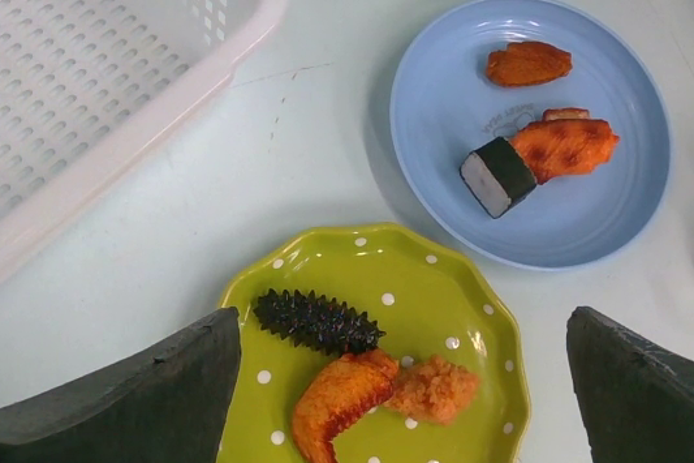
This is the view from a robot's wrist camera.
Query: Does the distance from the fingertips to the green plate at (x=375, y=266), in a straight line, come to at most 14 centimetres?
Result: No
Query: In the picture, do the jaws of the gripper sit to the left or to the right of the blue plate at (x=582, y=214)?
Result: left
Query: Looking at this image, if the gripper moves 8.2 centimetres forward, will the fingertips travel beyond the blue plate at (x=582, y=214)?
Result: No
